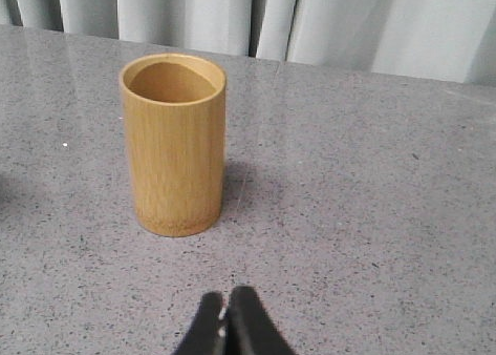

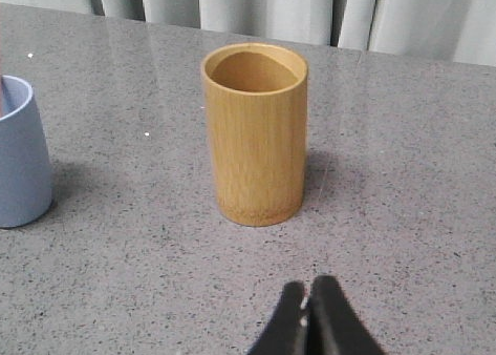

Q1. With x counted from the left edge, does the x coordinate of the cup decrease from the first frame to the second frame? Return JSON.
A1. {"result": "no"}

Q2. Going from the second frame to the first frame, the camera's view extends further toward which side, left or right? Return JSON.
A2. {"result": "right"}

